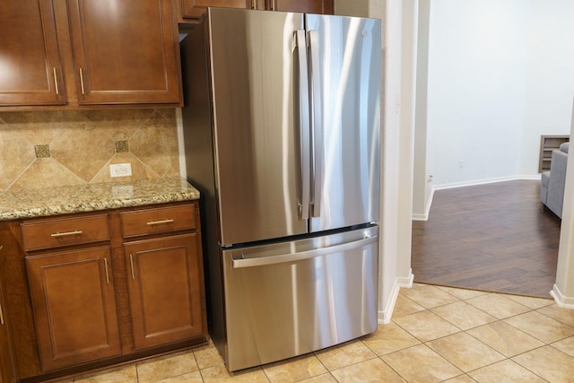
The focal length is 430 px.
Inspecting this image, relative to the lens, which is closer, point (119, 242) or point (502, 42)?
point (119, 242)

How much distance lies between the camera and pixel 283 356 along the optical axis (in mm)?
2242

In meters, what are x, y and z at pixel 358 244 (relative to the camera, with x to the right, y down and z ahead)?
(0.38, 0.28, 2.29)

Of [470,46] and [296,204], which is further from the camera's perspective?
[470,46]

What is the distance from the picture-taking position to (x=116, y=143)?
2.63 metres

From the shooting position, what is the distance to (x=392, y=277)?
9.72 feet

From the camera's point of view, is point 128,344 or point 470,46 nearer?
point 128,344

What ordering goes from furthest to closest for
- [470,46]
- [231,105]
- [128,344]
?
[470,46]
[128,344]
[231,105]

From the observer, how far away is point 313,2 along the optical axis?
8.43 feet

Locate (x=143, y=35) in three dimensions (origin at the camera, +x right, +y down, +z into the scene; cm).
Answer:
(-76, -82, 227)

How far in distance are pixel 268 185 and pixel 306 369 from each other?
3.26 ft

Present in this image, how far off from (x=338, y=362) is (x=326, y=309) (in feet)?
0.95

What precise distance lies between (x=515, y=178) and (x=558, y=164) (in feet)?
9.07

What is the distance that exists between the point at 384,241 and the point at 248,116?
1.20m

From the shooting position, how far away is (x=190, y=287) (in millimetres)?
2334

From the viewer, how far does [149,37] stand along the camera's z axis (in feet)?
7.50

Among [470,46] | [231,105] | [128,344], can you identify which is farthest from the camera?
[470,46]

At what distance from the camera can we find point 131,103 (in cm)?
231

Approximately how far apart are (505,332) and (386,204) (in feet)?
3.35

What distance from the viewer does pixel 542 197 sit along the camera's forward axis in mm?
5496

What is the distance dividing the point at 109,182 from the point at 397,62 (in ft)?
6.48

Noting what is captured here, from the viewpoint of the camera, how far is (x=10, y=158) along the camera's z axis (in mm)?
2410

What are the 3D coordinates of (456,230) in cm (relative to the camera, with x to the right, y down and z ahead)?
(181, 41, 460)
